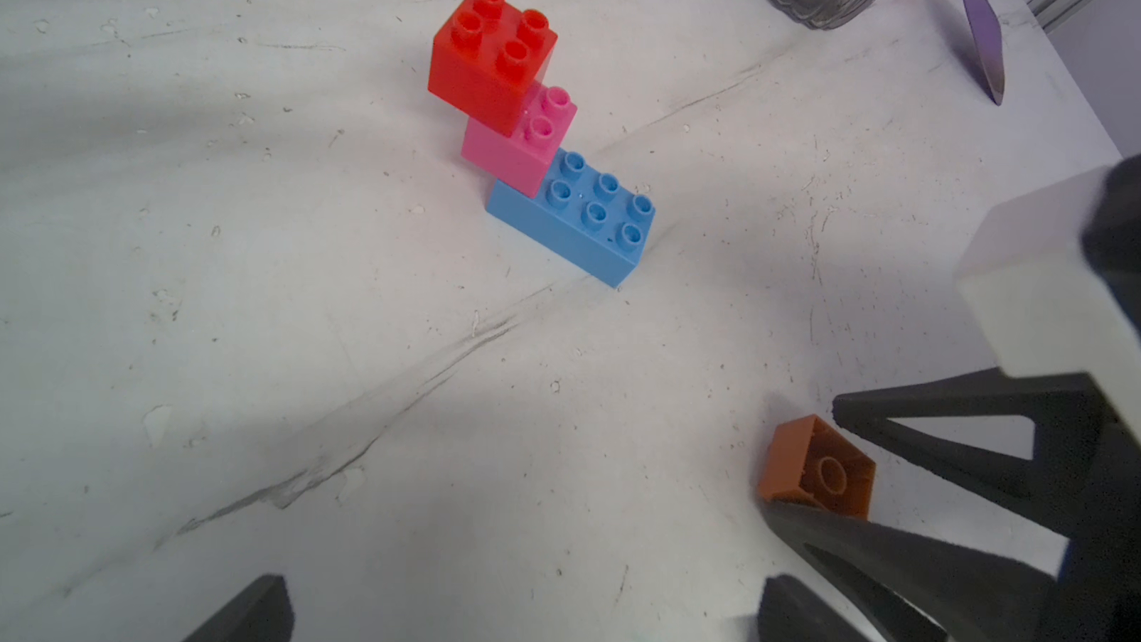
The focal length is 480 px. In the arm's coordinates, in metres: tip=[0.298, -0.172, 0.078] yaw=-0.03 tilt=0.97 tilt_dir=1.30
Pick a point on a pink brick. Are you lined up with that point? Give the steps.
Pink brick: at (516, 158)
Where the gripper would land if lowered straight down: (467, 598)
Error right in the image ≈ 0.002 m
Error up in the image ≈ 0.130 m
Image right, in the arm's axes = (cos(yaw), sin(yaw)) = (cos(-0.03), sin(-0.03)) = (1.000, -0.030)
Image up, in the arm's axes = (-sin(yaw), cos(yaw)) = (0.030, 1.000)
Move = error right × image right + error up × image up = 0.002 × (1.000, -0.030) + 0.130 × (0.030, 1.000) = (0.006, 0.130) m
Goal = tip + move = (0.298, -0.172) + (0.006, 0.130) = (0.304, -0.042) m
Distance to move = √(0.006² + 0.130²) = 0.130 m
Lined up (within 0.02 m)? 0.130 ≥ 0.02, so no
